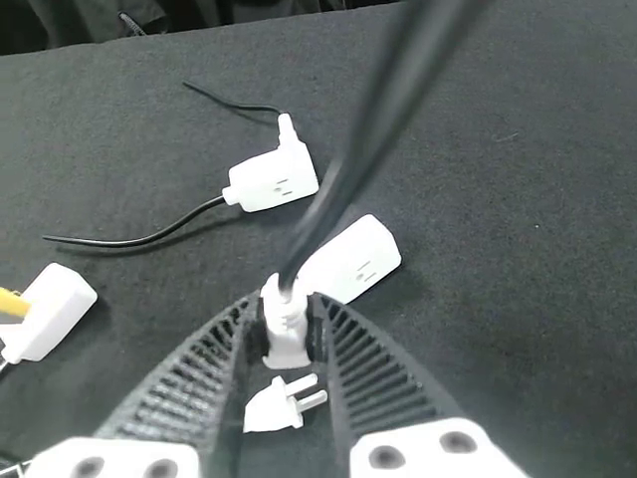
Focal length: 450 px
distance from camera to the mid socket at <347, 259>	0.218 m.
the mid socket at <347, 259> to the held plug at <282, 334> straight line	0.100 m.
the spot at <281, 450> camera depth	0.198 m.
the spot at <555, 100> distance from the spot at <394, 177>	0.105 m.
the held plug at <282, 334> depth (from camera)	0.123 m.
the spot at <289, 79> vs the spot at <394, 177> closest	The spot at <394, 177>.
the spot at <274, 256> or the spot at <193, 162> in front	The spot at <274, 256>.
